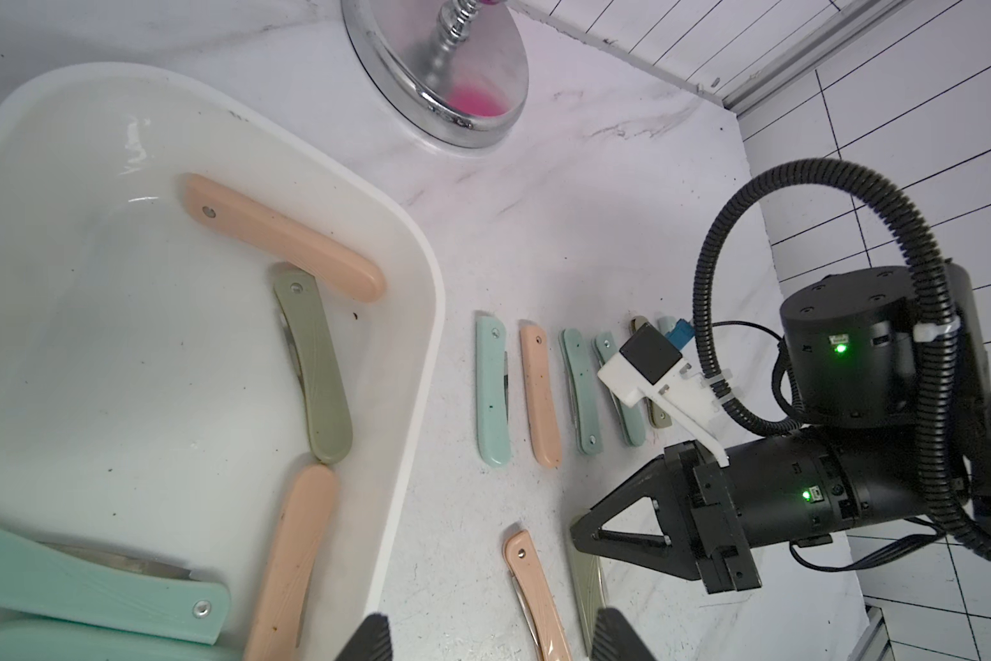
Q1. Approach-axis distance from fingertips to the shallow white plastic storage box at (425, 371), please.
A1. About 4.8 in

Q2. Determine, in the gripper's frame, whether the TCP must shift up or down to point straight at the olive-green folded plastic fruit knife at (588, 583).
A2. Down

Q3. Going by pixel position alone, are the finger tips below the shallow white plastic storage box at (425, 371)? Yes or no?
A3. Yes

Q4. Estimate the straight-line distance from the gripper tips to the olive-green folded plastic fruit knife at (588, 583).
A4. About 9.6 in

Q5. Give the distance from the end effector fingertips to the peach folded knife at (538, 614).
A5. About 8.3 in

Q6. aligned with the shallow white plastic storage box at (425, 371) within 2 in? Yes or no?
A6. Yes

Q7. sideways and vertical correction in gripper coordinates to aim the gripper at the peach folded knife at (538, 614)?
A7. Right 1.7 in; down 6.4 in

